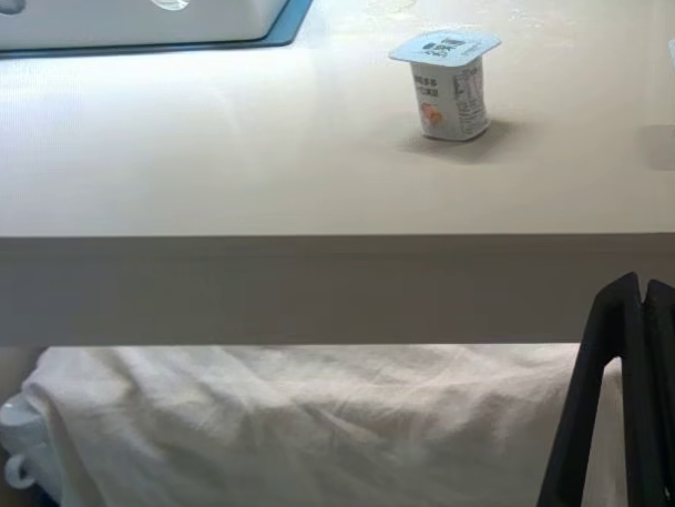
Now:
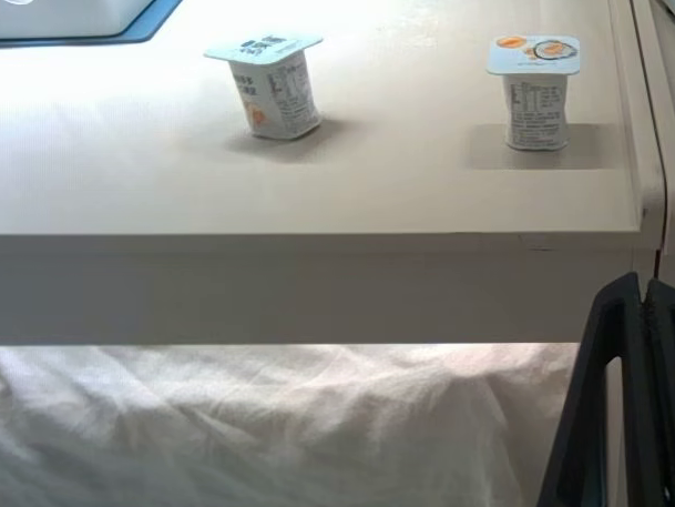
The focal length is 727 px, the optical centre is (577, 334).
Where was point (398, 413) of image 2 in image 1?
[524, 412]
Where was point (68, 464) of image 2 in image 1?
[192, 462]
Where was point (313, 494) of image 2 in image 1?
[434, 492]
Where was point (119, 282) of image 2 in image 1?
[315, 282]
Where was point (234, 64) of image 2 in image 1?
[419, 66]
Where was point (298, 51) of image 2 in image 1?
[481, 53]
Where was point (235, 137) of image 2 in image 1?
[408, 138]
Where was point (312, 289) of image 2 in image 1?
[503, 289]
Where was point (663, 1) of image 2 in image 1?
out of view
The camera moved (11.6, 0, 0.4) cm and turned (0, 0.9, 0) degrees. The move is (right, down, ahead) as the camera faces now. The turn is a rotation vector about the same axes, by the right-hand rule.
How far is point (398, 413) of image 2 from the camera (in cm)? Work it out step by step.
Same point in image 1: (524, 412)
Lens distortion: small
Corrected for the turn = (524, 412) rotated by (0, -0.9, 0) degrees = (513, 412)
Shift in x = 513 - 398 = 115 px
Pixels from centre = 513 - 577 = -64 px
Depth = (focal length * move right - pixels from centre * move ahead) / shift = (727 * 11.6 - (-64) * 0.4) / 115 = (8433.2 - (-25.6)) / 115 = 8458.8 / 115 = 73.6 cm
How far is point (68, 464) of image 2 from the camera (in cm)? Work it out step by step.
Same point in image 1: (192, 462)
Lens distortion: small
Corrected for the turn = (192, 462) rotated by (0, -0.9, 0) degrees = (177, 463)
Shift in x = 177 - 68 = 109 px
Pixels from centre = 177 - 577 = -400 px
Depth = (focal length * move right - pixels from centre * move ahead) / shift = (727 * 11.6 - (-400) * 0.4) / 109 = (8433.2 - (-160)) / 109 = 8593.2 / 109 = 78.8 cm
